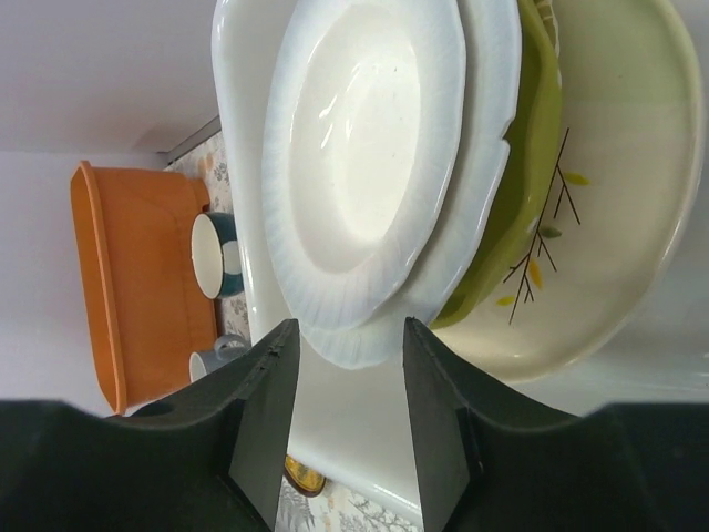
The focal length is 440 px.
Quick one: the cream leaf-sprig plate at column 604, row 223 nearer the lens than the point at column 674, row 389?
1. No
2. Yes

2

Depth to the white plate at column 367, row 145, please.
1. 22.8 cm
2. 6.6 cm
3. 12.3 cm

1

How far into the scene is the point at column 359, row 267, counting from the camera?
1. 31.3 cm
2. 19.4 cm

2

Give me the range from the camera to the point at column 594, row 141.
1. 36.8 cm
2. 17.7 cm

2

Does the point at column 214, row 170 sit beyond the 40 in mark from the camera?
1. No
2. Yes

1

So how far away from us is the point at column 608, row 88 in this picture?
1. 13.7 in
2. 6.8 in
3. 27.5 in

2

